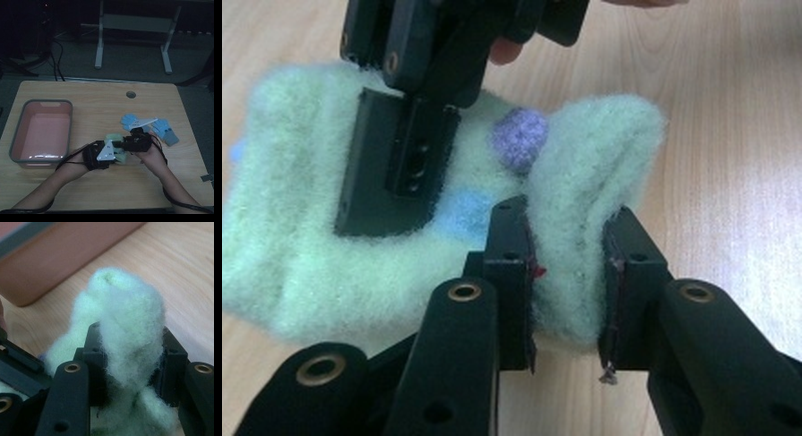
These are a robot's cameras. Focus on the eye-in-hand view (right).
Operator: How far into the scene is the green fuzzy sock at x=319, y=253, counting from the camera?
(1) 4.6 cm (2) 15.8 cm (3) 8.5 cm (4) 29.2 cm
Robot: 3
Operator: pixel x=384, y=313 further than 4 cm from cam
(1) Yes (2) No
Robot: 1
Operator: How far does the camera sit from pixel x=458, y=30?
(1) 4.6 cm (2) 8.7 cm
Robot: 2
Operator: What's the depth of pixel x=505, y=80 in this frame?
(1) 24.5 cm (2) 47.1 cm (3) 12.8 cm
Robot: 1
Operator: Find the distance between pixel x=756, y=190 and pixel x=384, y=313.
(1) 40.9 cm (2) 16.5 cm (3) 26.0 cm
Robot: 2
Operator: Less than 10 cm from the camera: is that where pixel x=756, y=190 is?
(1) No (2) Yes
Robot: 1
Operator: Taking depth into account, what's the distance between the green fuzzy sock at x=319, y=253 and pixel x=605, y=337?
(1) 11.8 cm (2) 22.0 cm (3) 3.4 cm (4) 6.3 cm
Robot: 4
